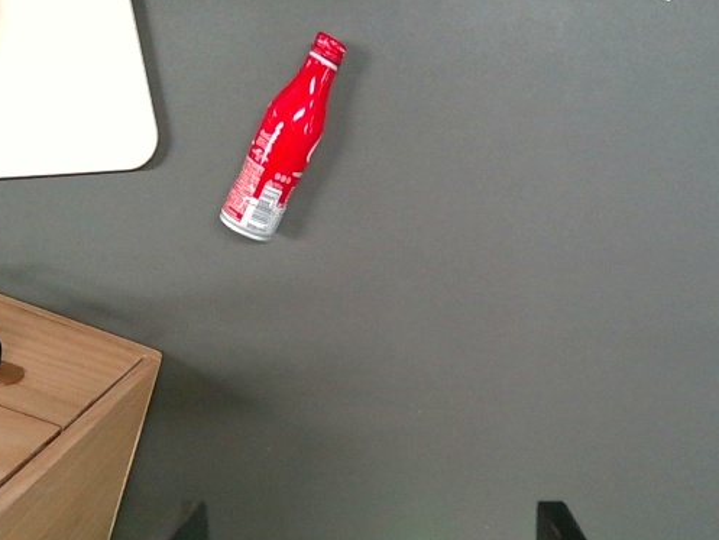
[request] Do you know how wide the bottle is? Give it in mm.
[reply] 49 millimetres
[request] What distance is the bottle from the camera at? Give it in mm.
[reply] The bottle sits about 478 millimetres away.
[request] How far is the red cap from me, looking through this camera? Give it in mm.
[reply] I'd say 465 millimetres.
